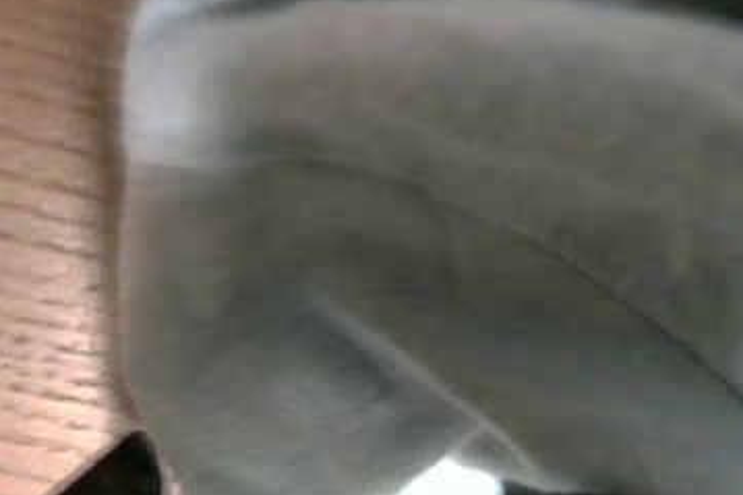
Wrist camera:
gripper centering move for the cloth located at (557, 114) ... 26 millimeters right / 50 millimeters up.
